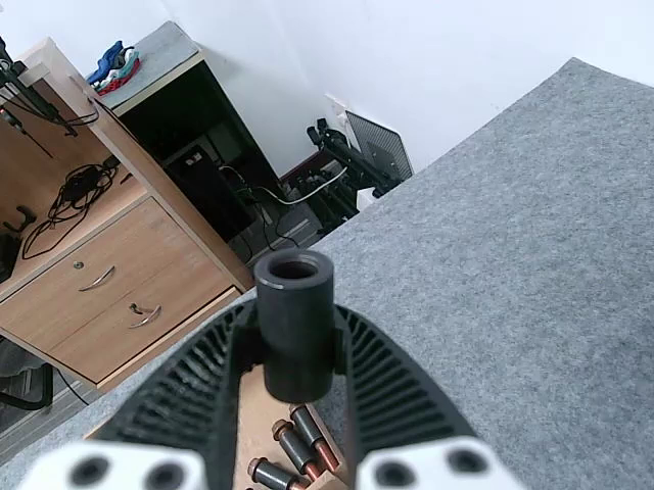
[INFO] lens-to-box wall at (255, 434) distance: 42 cm
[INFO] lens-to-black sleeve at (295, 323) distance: 11 cm
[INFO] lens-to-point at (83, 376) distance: 136 cm
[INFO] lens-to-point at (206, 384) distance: 10 cm
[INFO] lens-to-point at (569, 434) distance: 31 cm
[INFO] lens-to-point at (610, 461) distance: 29 cm
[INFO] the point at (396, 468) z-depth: 8 cm
